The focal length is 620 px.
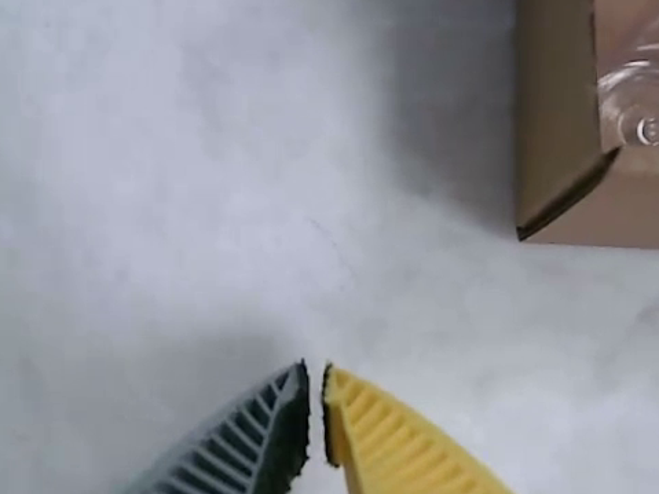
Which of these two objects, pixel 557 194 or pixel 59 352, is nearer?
pixel 557 194

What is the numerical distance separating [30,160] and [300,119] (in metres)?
0.073

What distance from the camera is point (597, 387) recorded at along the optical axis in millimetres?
154

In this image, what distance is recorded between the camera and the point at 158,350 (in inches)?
6.23

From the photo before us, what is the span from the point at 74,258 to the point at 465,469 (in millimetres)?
113

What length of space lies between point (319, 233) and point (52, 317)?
7.0cm

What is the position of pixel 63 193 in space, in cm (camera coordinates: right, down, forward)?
(-6.9, -1.4, 16.7)

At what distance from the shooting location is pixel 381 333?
15.7 cm

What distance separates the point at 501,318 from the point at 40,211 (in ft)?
0.405

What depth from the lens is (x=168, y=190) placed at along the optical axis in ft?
0.556

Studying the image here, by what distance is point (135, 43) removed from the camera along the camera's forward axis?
178mm

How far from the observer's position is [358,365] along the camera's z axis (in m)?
0.155

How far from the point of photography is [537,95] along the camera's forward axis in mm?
145

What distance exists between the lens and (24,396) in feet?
0.507

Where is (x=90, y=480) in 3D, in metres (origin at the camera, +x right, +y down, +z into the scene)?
(-0.057, 0.056, 0.149)

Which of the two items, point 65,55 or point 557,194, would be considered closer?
point 557,194

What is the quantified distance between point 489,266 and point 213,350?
75mm

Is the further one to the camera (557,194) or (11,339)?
(11,339)

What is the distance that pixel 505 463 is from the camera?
0.149m

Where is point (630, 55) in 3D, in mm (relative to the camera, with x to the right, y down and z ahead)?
(82, -52, 170)

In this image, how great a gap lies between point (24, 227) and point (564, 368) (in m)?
0.144
